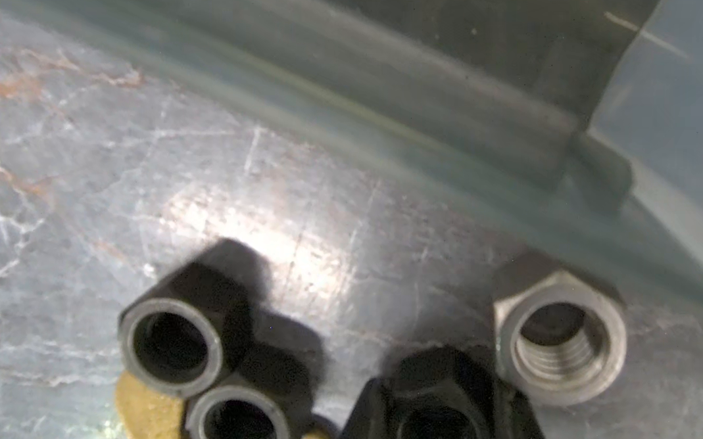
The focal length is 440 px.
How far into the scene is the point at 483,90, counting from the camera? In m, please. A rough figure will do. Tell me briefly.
I'd estimate 0.08 m.
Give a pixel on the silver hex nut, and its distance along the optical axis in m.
561,348, 0.09 m
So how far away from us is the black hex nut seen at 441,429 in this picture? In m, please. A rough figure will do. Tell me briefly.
Looks like 0.10 m.
